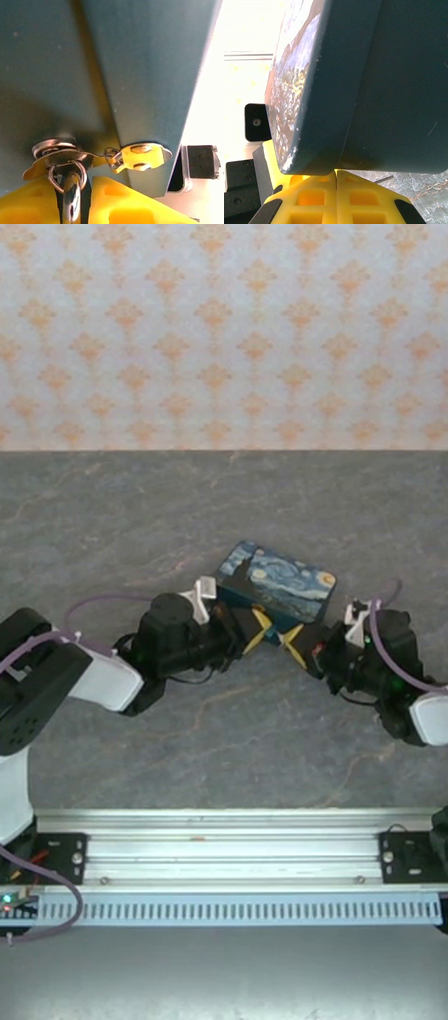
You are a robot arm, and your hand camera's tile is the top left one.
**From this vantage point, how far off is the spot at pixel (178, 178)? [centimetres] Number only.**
20.8

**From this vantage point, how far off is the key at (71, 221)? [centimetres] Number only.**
6.8

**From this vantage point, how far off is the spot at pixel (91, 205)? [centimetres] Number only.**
7.5

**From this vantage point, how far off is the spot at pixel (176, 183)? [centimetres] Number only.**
20.8

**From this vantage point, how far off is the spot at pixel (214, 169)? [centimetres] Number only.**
20.8

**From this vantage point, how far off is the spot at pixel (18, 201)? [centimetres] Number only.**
7.3

